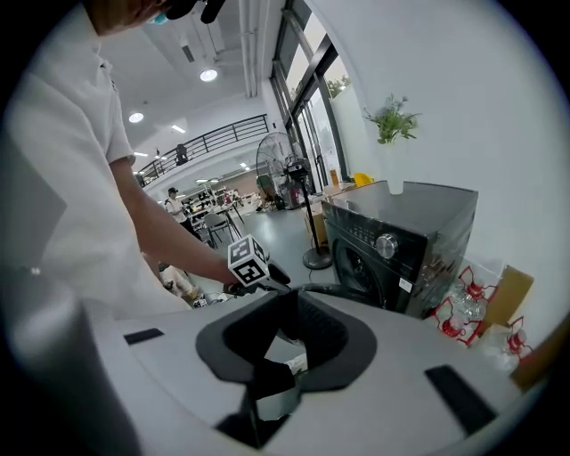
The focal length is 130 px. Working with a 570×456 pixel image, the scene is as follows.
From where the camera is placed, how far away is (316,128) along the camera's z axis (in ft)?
7.432

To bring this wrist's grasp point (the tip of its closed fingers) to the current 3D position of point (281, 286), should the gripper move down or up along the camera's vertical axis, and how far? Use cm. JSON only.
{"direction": "down", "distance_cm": 10.5}

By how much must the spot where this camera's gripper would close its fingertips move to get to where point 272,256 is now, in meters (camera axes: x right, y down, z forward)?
(-0.214, 0.372, 1.878)

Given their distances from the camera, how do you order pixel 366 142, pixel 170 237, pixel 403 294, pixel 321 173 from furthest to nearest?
pixel 321 173, pixel 366 142, pixel 403 294, pixel 170 237

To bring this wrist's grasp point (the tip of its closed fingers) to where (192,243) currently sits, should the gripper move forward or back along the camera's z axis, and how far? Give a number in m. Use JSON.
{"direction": "forward", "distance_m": 0.160}

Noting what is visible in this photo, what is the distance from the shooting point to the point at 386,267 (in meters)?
0.338

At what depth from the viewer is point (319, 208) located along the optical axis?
1.732 metres

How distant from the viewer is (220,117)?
12.456 feet

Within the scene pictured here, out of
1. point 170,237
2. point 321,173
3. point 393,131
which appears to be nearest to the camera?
point 170,237

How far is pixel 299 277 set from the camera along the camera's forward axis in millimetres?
1411

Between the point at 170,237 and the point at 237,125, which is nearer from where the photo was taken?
the point at 170,237

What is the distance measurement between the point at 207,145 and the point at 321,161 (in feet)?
14.519

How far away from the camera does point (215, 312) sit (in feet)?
0.219

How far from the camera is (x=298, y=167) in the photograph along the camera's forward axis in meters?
1.128

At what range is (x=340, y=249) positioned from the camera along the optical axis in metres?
0.705

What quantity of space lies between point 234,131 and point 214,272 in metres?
5.607

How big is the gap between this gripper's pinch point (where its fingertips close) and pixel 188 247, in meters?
0.259

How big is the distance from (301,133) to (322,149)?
1.150m

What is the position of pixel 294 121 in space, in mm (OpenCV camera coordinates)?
(171, -2749, 2961)

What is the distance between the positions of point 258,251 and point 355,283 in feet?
2.194

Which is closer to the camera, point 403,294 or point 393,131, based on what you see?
point 403,294

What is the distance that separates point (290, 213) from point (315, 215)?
80.82 inches

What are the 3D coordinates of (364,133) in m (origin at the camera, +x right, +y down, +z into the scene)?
(0.912, -1.122, 1.277)

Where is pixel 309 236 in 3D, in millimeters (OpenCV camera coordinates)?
(351, 142, 2151)

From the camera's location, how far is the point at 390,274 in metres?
0.324

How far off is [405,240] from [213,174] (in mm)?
6057

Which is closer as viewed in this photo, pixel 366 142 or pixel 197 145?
pixel 366 142
